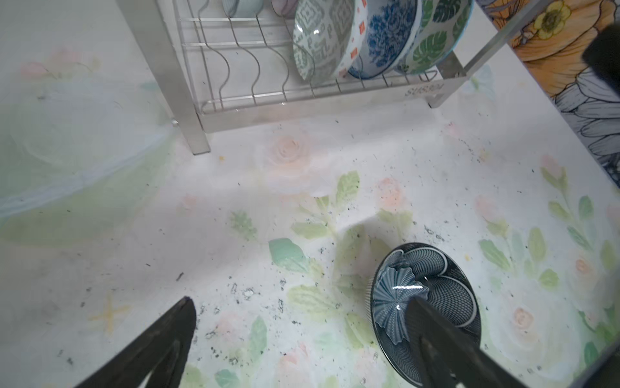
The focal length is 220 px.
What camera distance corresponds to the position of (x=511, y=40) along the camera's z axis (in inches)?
21.69

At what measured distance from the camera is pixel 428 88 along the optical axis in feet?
0.994

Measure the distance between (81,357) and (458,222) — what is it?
1.457ft

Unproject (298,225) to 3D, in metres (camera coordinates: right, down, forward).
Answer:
(-0.005, 0.044, 0.265)

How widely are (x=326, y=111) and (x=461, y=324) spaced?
0.851 ft

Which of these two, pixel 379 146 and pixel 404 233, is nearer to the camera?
pixel 404 233

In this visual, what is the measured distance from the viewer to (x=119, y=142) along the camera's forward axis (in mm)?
256

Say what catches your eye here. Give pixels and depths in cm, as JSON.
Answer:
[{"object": "rack", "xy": [302, 112], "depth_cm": 25.9}, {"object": "table", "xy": [100, 235], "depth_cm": 22.2}, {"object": "diamond bowl", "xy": [322, 36], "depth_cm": 30.5}, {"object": "dark bowl", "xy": [446, 285], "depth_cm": 23.3}]

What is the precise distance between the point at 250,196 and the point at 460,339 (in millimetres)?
229

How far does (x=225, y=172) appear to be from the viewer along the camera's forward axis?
269 mm

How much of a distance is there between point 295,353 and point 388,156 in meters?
0.263

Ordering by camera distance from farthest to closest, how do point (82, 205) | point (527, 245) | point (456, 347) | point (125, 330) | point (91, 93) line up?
point (527, 245), point (91, 93), point (82, 205), point (125, 330), point (456, 347)

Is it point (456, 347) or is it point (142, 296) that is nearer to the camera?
point (456, 347)

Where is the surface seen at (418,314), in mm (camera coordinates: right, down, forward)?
(48, 49, 90)

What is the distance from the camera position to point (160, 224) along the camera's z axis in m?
0.236

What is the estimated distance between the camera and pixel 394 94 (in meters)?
0.290

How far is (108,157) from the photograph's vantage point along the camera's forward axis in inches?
9.75

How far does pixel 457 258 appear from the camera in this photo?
0.293 meters
